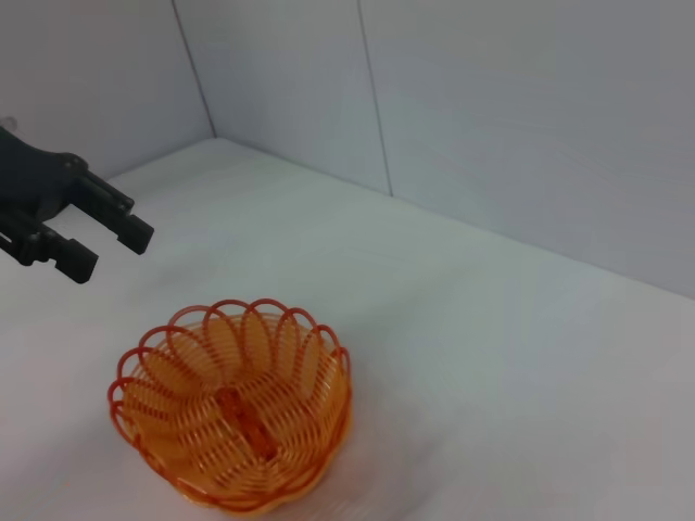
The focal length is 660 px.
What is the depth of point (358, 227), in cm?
62.6
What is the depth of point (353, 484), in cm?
36.9
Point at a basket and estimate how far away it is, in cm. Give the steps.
Position in the image: (235, 407)
Endpoints: (160, 475), (320, 326)
Apparent size = √((320 − 160)² + (475 − 326)²) = 219 px
Real size ≈ 13.0 cm
Distance = focal length × real size / apparent size = 660 × 13.0 / 219 = 39.2 cm
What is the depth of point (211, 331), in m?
0.466
